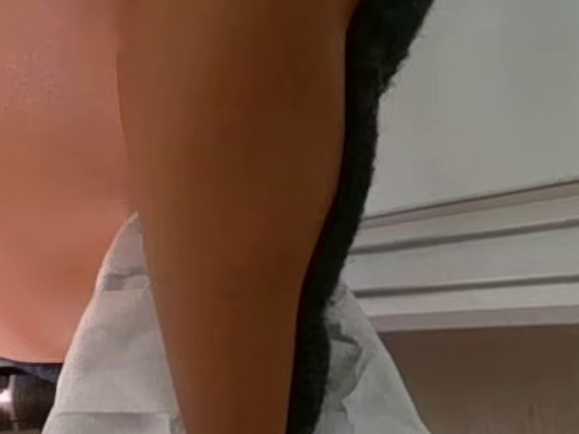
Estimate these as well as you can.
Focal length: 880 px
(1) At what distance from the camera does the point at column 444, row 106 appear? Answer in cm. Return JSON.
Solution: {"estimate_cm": 74.5}
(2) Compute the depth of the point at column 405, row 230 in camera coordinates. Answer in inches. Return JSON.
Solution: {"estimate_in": 30.4}
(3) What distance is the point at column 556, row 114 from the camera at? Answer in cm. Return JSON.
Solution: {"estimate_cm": 67.5}
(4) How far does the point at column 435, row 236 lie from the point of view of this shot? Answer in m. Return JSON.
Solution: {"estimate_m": 0.752}
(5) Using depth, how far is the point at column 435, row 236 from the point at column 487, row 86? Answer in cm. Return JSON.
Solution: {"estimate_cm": 12.3}
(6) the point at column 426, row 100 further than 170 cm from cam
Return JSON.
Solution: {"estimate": false}
